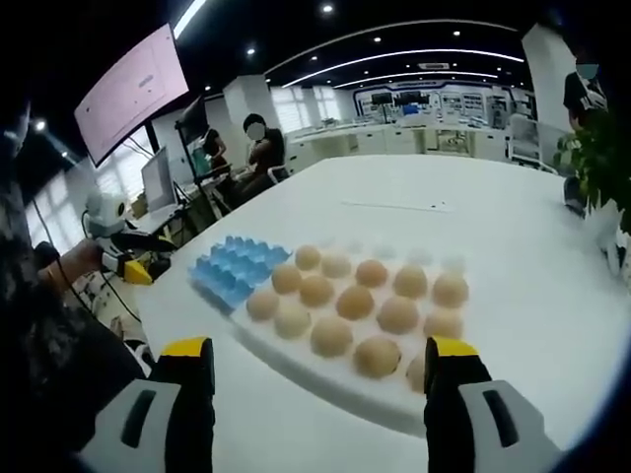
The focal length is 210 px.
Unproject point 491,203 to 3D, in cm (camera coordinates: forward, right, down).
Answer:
(38.7, 43.7, -10.3)

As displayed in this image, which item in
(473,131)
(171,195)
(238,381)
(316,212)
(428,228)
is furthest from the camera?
(473,131)

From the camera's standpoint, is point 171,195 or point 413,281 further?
point 171,195

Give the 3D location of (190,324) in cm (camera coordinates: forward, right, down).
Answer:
(30.3, -23.0, 14.5)

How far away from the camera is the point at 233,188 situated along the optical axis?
2047mm

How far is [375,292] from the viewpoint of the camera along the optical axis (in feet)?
0.79

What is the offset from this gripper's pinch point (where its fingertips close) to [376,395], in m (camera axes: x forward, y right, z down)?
(0.016, 0.039, 0.079)

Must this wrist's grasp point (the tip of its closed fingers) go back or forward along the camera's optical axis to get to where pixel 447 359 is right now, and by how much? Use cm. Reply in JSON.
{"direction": "back", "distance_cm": 5.8}

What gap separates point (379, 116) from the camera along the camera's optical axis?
532.9 cm

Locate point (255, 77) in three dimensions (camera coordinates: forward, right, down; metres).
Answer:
(3.427, -1.426, -3.764)

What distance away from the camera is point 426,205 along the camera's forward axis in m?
0.45

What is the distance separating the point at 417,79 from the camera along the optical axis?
179.02 inches

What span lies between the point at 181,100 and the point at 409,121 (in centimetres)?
452.3

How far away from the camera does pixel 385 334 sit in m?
0.19

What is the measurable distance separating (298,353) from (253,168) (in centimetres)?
218.5

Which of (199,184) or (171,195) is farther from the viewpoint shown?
(199,184)

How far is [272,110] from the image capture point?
13.484 feet

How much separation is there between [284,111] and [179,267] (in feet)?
20.54

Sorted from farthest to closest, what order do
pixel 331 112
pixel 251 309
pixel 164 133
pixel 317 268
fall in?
pixel 331 112, pixel 164 133, pixel 317 268, pixel 251 309

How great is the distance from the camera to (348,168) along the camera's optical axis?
2.890 ft

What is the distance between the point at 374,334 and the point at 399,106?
6337 millimetres

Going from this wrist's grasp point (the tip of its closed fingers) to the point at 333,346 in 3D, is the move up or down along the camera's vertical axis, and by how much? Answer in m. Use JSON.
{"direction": "down", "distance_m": 0.046}

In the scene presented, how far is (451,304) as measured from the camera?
189mm

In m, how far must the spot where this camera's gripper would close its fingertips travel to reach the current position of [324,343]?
0.08

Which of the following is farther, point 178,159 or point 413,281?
point 178,159

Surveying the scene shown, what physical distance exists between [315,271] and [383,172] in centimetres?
58.0

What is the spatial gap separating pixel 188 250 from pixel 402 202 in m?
0.65
